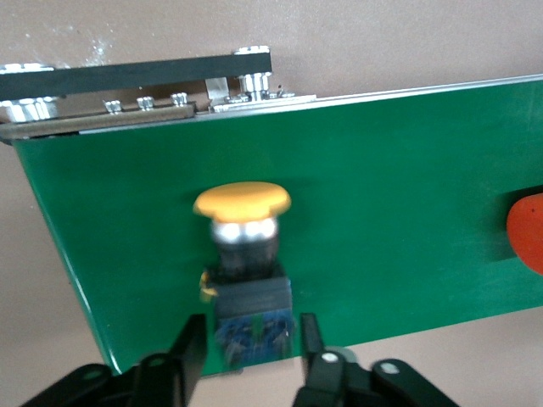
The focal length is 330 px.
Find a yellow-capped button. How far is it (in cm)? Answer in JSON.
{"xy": [238, 203], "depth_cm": 13.4}
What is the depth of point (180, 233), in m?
0.16
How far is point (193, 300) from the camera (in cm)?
17.8
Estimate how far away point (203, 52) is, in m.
0.20
